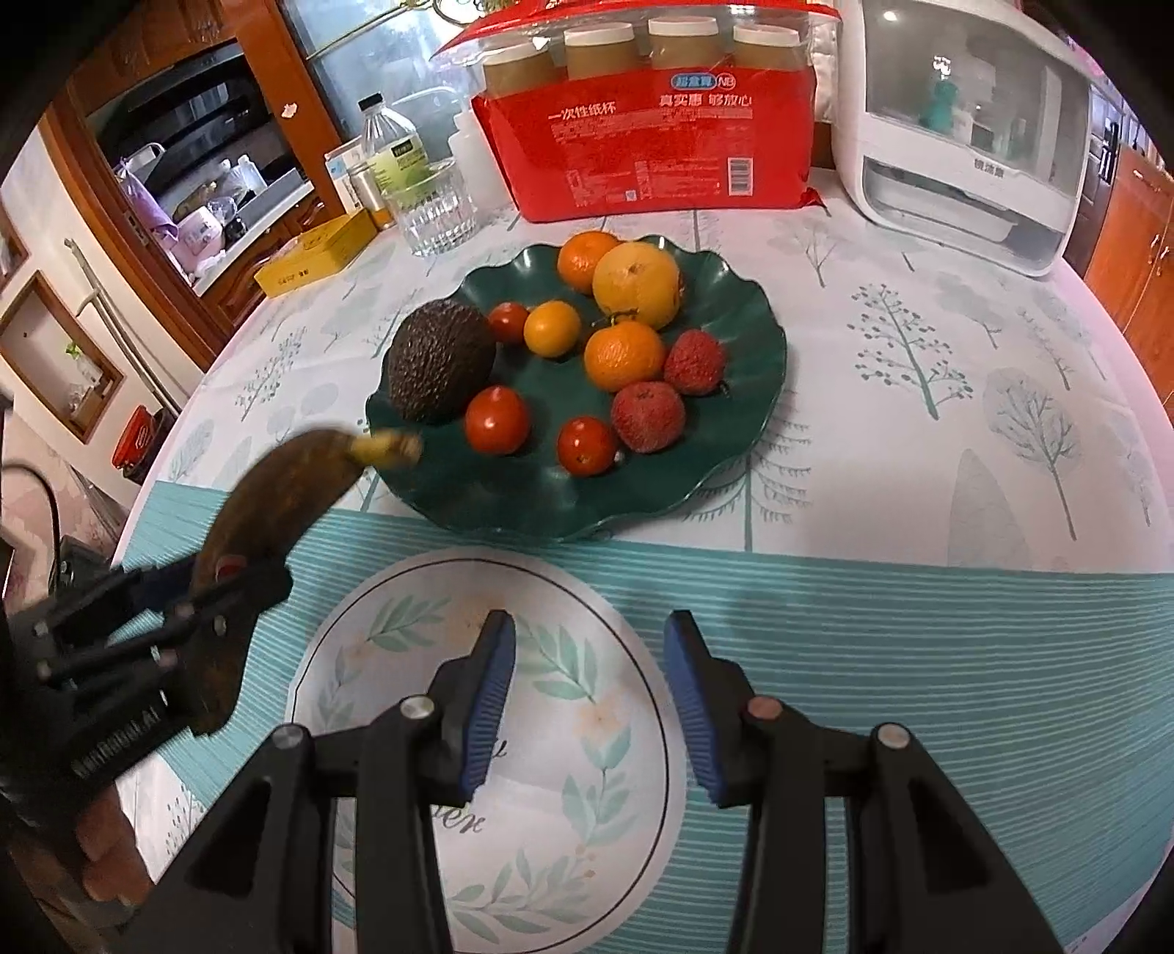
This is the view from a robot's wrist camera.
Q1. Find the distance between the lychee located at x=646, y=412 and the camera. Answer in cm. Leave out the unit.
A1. 19.4

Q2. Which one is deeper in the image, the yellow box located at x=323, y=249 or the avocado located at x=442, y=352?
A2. yellow box

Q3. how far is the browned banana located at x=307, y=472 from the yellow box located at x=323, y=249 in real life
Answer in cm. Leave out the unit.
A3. 48.7

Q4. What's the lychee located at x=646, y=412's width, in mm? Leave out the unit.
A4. 33

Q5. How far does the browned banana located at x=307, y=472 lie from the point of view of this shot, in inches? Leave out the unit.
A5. 5.1

